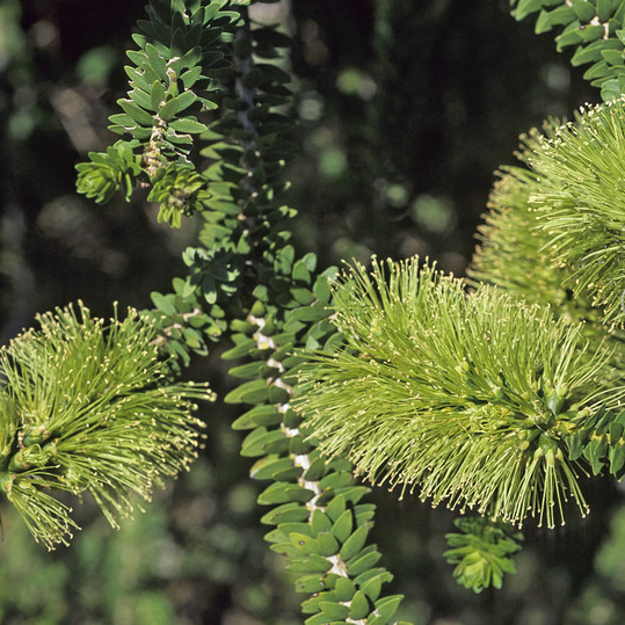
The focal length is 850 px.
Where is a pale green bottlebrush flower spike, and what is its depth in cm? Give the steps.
Location: (456, 392)
Opposite edges: (317, 353), (572, 431)
Apparent size = √((572 - 317)² + (431 - 353)²) = 267 px
Physical size ≈ 5.0 cm
Depth = focal length · physical size / apparent size = 850 · 5.0 / 267 = 15.9 cm
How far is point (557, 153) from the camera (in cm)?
15.5
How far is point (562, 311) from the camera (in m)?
0.18
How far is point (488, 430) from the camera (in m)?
0.15
